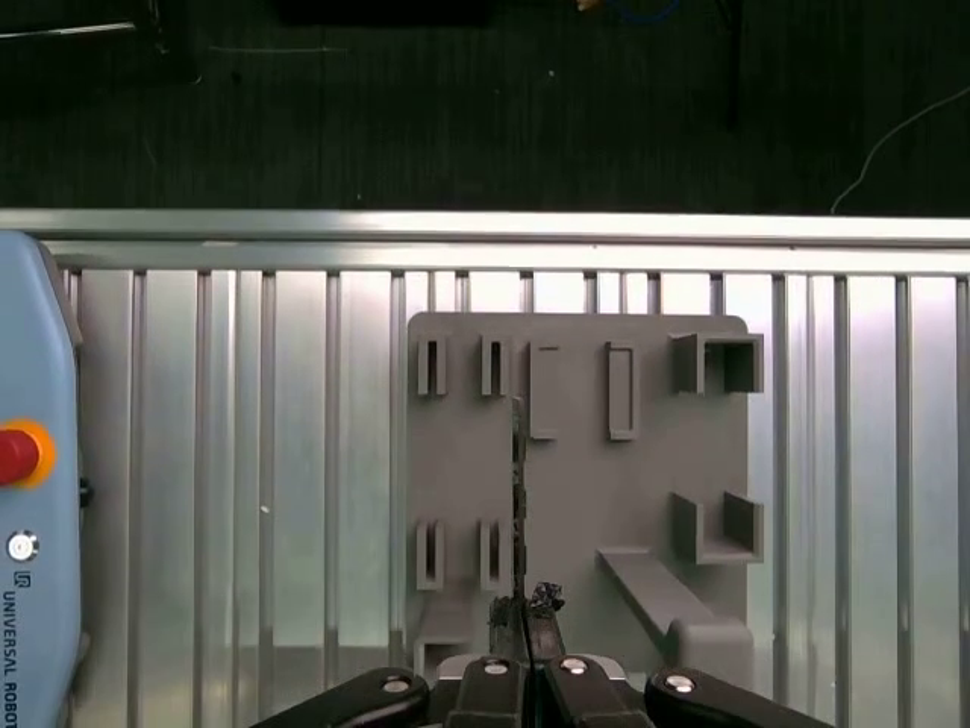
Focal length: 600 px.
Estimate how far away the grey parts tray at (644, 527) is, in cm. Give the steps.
Actual size ≈ 19.7 cm
Opposite edges: (408, 496), (749, 501)
Size in pixels = √((749 - 408)² + (501 - 496)²) = 341 px
Depth = focal length · actual size / size in pixels = 600 · 19.7 / 341 = 34.7 cm
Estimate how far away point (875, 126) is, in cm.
122.0
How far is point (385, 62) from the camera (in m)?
1.183
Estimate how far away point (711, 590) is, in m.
0.364
